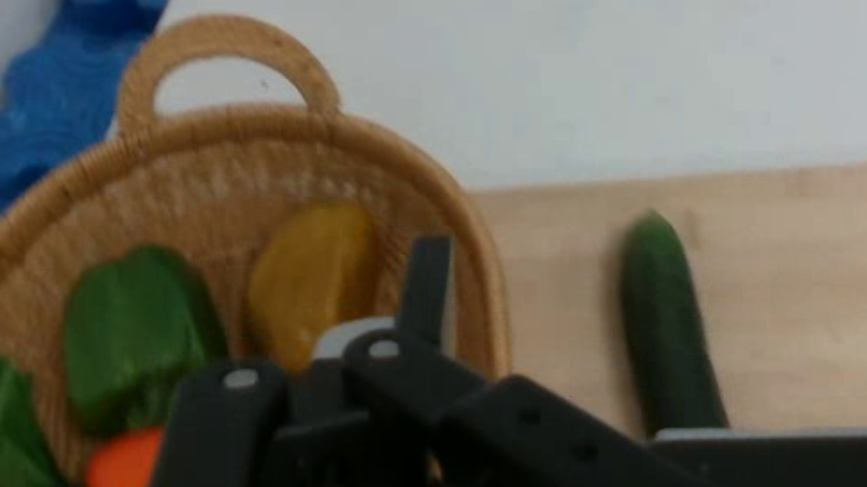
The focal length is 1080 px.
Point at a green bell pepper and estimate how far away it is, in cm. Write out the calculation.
Pixel: (131, 330)
Edges: (67, 372), (214, 307)
Size in pixels = sqrt((214 - 67)^2 + (372 - 307)^2) = 161 px
True size: about 7.2 cm
Depth = focal length * true size / size in pixels = 1080 * 7.2 / 161 = 48.3 cm
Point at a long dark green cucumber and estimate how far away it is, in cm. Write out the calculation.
Pixel: (670, 323)
Edges: (623, 334), (700, 316)
Size in pixels = sqrt((700 - 623)^2 + (334 - 316)^2) = 79 px
True size: about 3.8 cm
Depth = focal length * true size / size in pixels = 1080 * 3.8 / 79 = 51.9 cm
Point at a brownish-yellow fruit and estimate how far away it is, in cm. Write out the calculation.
Pixel: (310, 285)
Edges: (247, 332), (380, 225)
Size in pixels = sqrt((380 - 247)^2 + (332 - 225)^2) = 171 px
True size: about 8.2 cm
Depth = focal length * true size / size in pixels = 1080 * 8.2 / 171 = 51.8 cm
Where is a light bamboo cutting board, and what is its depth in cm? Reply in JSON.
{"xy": [801, 231], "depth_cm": 57.5}
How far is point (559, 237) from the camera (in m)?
0.582
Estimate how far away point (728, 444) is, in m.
0.119
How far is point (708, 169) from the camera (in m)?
0.610
